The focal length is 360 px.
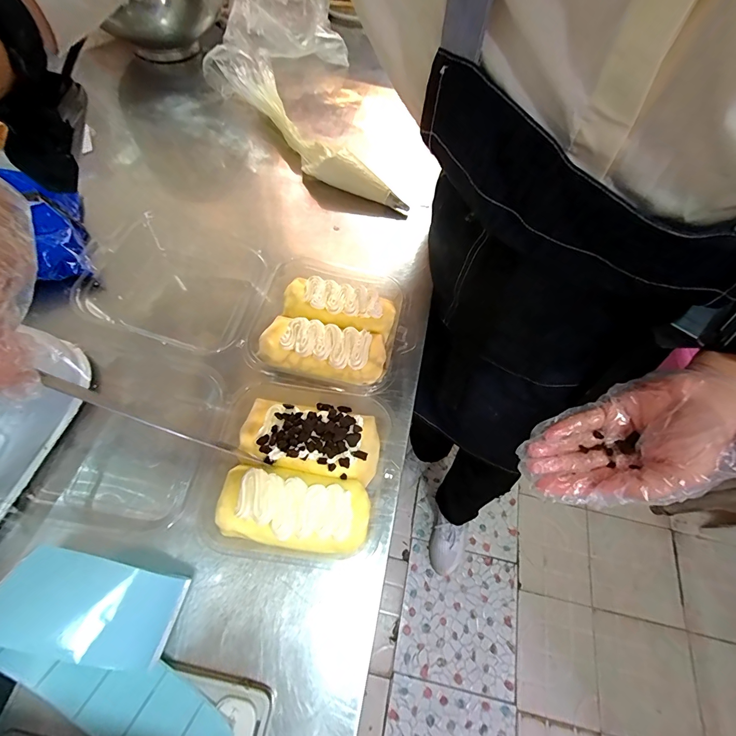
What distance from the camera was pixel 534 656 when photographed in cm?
91.3

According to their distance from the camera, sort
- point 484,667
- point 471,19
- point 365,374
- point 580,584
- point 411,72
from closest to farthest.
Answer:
point 471,19
point 411,72
point 365,374
point 484,667
point 580,584

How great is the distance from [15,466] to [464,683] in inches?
40.70

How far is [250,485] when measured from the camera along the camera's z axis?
0.271 m

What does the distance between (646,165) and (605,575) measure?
118.9 centimetres

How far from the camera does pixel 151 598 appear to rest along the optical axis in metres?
0.235

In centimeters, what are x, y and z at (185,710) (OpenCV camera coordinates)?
(-11.7, 22.0, 23.4)

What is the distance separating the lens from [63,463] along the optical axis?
0.302 meters

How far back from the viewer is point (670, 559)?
104.5cm

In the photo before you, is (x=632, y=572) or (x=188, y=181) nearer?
(x=188, y=181)

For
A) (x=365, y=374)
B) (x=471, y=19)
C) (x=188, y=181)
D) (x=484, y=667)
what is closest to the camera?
(x=471, y=19)

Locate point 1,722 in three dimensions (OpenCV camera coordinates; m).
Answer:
(-0.226, 0.219, 0.224)

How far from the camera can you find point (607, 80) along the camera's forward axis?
17.3cm

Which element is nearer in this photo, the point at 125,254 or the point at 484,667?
the point at 125,254

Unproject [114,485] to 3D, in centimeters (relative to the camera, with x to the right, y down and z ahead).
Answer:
(-21.5, 10.0, 30.9)

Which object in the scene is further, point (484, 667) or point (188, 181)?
point (484, 667)

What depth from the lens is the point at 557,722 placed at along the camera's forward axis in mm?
851

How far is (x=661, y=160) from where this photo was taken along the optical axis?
18.4 centimetres

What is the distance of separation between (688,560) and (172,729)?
1387 mm

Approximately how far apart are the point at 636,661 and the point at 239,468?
3.937ft

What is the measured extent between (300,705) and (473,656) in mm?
864

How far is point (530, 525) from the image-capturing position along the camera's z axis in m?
1.049

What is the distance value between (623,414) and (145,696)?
1.311ft
